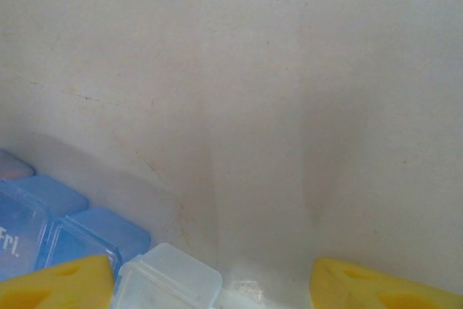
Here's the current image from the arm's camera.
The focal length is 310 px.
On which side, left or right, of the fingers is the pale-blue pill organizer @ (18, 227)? left
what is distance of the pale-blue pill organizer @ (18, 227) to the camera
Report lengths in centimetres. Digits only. 10.6
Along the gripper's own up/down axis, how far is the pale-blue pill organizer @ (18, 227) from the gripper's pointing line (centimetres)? up by 0.4
